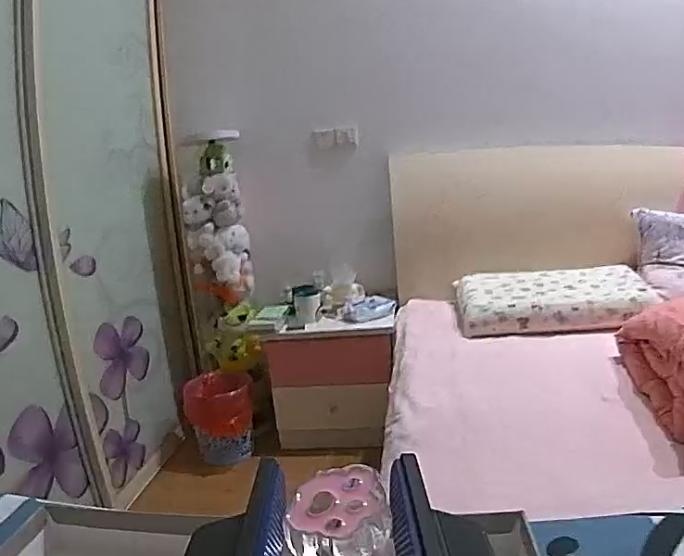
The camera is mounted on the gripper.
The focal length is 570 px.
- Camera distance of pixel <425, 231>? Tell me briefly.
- Somewhere near 2.06 m.
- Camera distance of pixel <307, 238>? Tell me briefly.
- Somewhere near 2.20 m.
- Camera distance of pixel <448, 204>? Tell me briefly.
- Somewhere near 2.04 m.
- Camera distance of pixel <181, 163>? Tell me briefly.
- Somewhere near 2.15 m.
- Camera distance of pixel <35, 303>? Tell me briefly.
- Somewhere near 1.39 m.
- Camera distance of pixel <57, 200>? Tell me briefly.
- Somewhere near 1.49 m.
